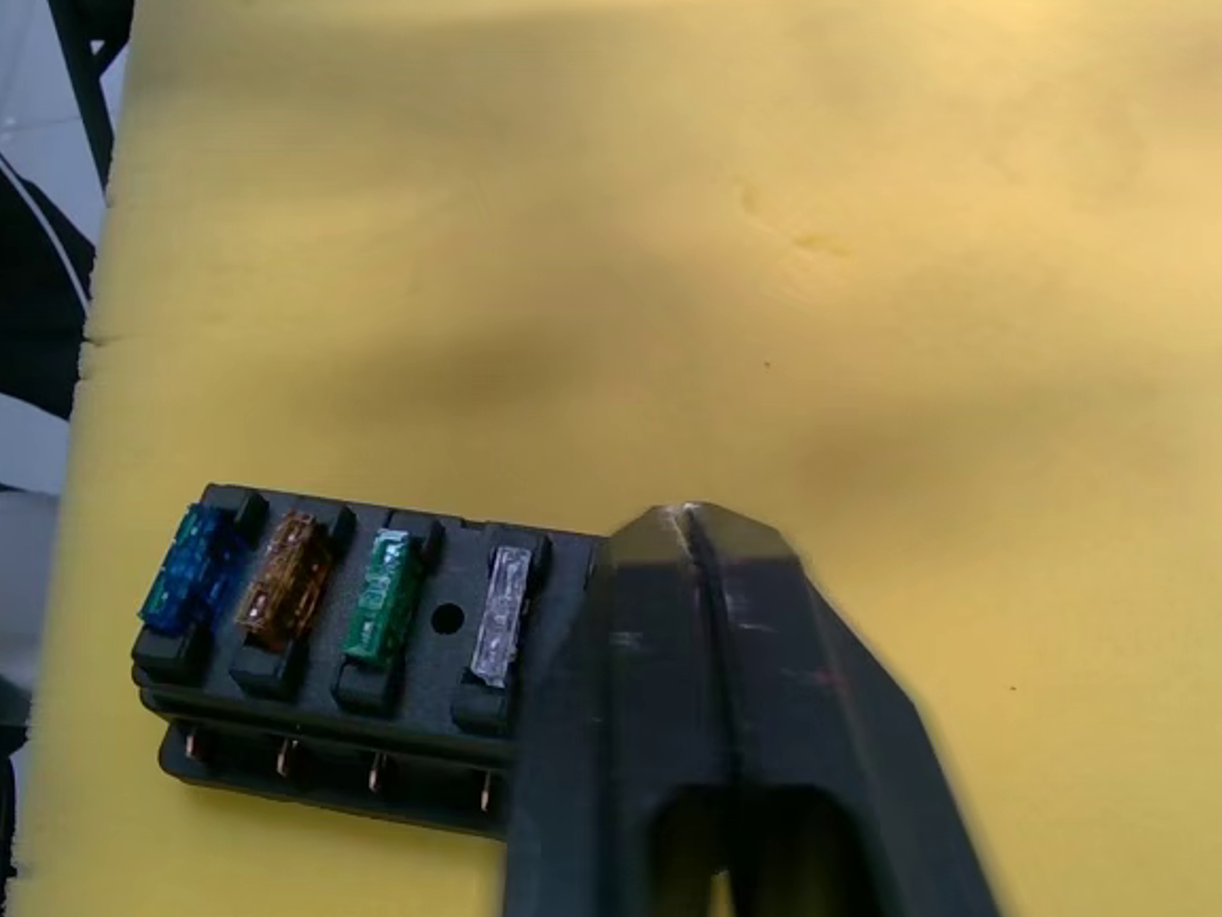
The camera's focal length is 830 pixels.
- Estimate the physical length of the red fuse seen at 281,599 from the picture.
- 0.8 inches
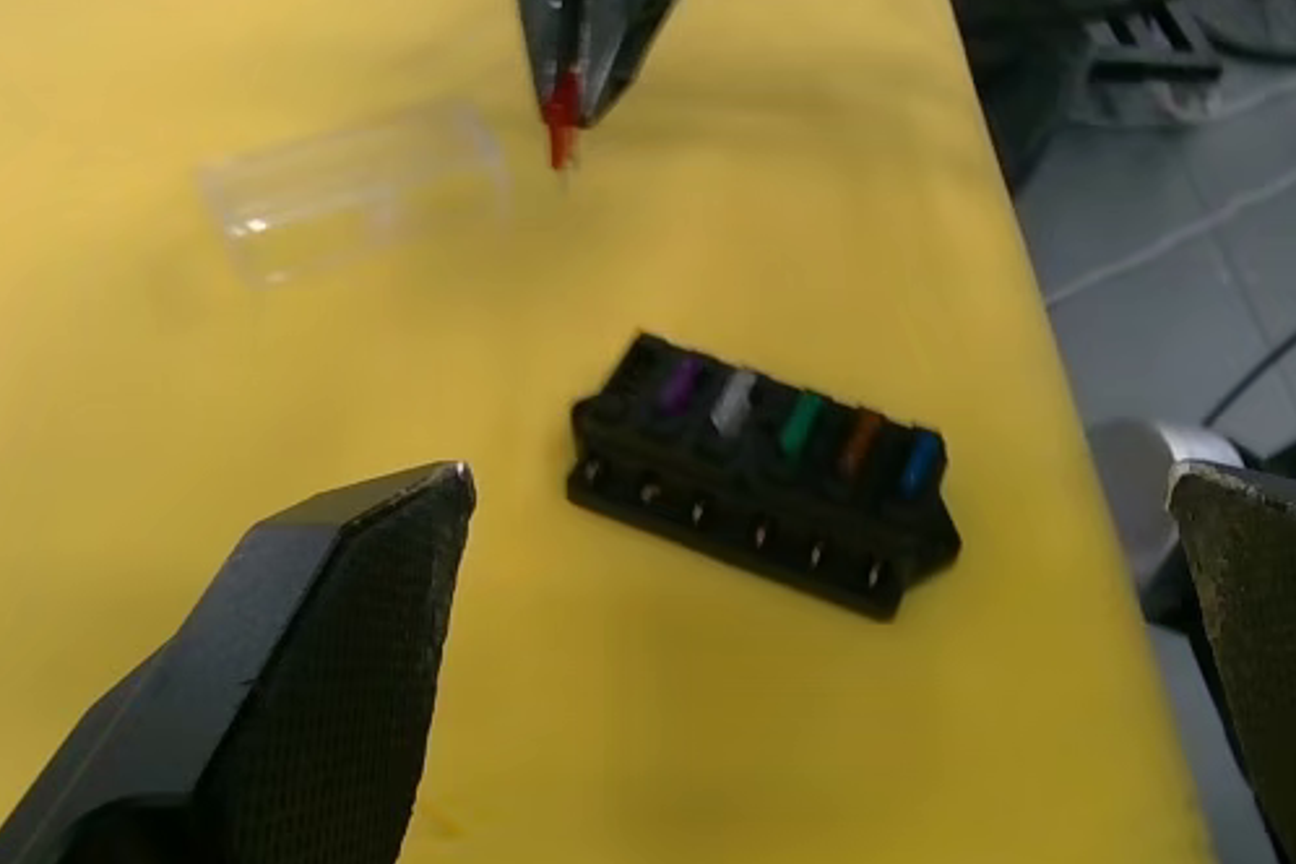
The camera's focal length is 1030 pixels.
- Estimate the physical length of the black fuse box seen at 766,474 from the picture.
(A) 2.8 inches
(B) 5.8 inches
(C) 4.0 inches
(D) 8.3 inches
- (C)
